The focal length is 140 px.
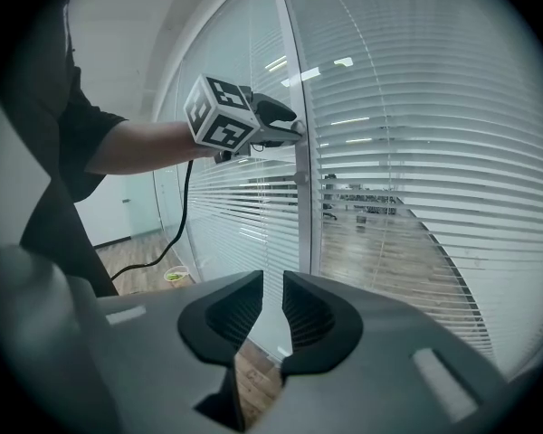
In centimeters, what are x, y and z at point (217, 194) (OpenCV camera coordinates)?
(-22.2, -9.0, 53.9)

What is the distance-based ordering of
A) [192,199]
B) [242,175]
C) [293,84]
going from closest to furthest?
1. [293,84]
2. [242,175]
3. [192,199]

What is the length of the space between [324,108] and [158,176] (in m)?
2.145

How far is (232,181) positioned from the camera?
1.507ft

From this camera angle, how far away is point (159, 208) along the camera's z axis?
204.5cm

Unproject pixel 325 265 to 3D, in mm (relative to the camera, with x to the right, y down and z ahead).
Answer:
(134, 123, 320)

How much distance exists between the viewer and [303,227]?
320 millimetres

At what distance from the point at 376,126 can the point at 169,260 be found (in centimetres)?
221.9

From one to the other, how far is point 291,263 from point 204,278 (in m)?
0.929

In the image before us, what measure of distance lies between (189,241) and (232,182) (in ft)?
2.523

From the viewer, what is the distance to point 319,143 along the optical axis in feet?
0.840

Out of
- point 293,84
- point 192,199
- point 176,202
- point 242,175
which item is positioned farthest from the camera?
point 176,202

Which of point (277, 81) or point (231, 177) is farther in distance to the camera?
point (231, 177)

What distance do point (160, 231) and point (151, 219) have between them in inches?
13.59

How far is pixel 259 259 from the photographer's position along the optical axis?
1.503 ft

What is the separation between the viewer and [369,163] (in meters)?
0.213

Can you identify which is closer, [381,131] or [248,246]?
[381,131]

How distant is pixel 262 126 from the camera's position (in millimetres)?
199

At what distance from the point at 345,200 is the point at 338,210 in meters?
0.026

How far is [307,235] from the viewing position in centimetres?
32.0

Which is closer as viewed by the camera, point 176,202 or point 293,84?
point 293,84

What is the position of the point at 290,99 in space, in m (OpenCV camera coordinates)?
(0.043, -0.269, 0.250)

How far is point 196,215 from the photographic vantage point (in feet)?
2.430
